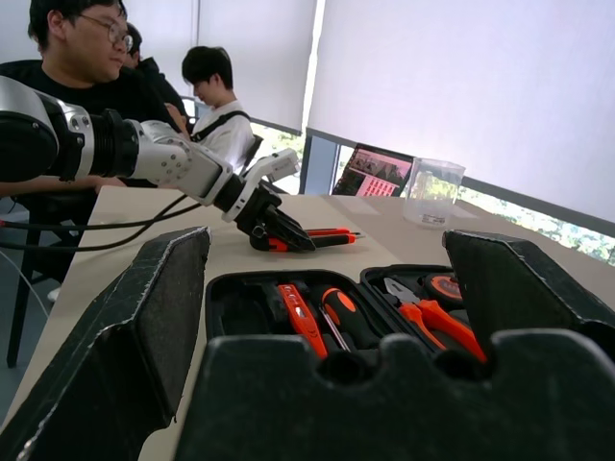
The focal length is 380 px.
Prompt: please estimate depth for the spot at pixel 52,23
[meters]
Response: 0.860 meters.

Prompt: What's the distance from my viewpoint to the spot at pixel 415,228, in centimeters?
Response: 68.0 centimeters.

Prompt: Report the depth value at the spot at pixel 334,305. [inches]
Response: 13.3 inches.

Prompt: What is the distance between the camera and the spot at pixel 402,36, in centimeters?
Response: 117.7 centimeters.

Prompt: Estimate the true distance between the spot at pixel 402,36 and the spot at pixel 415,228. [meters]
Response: 0.782 meters.

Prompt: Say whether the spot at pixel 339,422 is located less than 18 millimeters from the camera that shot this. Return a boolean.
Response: False

